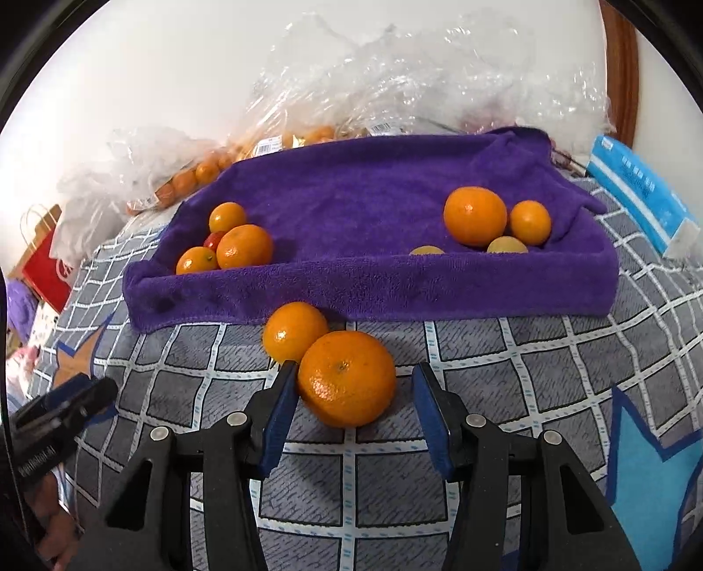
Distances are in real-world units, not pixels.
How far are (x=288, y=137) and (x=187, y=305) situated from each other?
269 millimetres

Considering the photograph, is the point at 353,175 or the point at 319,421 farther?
the point at 353,175

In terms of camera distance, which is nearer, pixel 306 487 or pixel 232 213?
pixel 306 487

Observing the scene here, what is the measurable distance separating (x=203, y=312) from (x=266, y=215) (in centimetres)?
11.8

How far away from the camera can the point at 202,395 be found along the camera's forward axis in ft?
0.421

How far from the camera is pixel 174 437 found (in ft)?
0.206

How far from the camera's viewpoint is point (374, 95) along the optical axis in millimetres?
270

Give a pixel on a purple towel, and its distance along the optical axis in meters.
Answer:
(360,193), 0.235 meters

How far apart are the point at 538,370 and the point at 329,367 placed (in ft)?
0.338

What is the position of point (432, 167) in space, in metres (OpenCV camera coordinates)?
(0.079, -0.137, 0.250)

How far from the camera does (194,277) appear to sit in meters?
0.141

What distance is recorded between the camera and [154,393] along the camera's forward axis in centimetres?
12.9

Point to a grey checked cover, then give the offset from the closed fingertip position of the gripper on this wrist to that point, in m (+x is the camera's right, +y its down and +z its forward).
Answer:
(505, 352), offset (0.075, -0.009, -0.007)

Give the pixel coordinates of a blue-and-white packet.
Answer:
(637, 193)

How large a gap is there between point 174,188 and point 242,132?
0.452 feet

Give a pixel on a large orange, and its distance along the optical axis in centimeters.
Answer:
[347,378], 9.8 centimeters

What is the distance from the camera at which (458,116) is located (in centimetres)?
25.5

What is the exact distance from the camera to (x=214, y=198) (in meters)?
0.236

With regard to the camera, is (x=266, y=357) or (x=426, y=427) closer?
(x=426, y=427)

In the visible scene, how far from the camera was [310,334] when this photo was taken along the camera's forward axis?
4.80 inches

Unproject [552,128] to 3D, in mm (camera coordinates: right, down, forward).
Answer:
(288, -252, 259)
